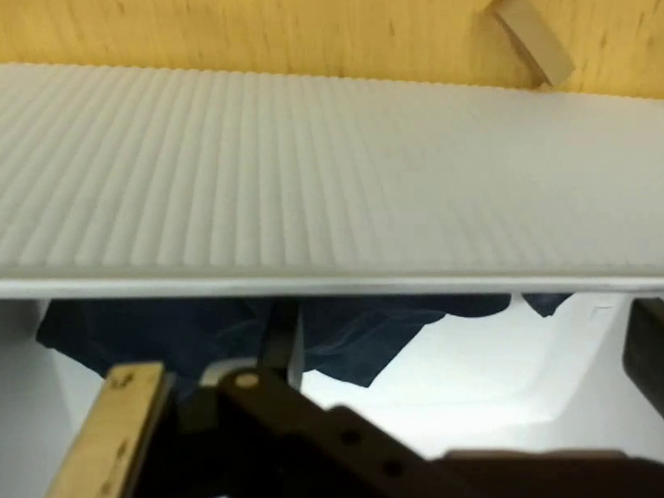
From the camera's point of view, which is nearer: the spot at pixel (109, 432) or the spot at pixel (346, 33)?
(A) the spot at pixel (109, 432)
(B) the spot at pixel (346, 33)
A
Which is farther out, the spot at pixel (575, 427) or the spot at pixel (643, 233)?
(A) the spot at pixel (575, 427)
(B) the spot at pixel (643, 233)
A
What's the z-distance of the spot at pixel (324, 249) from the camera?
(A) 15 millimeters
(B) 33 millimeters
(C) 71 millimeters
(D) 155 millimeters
D
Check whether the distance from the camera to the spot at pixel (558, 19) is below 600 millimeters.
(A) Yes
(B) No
A
